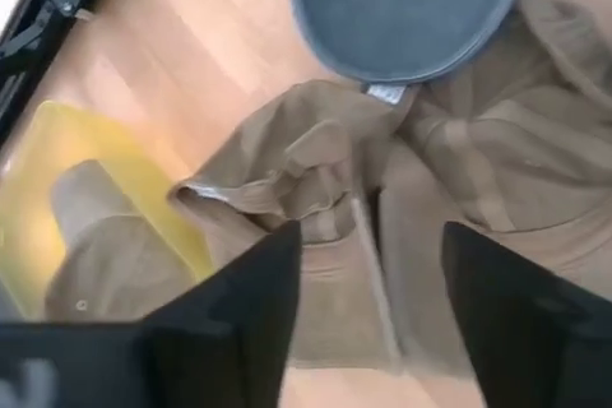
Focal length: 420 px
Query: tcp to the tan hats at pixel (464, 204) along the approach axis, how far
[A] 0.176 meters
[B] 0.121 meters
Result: A
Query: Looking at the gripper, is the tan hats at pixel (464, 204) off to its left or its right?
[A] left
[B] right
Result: B
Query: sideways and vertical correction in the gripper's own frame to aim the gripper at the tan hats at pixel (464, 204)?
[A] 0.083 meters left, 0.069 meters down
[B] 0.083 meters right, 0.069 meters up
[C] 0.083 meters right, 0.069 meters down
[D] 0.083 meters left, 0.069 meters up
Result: C
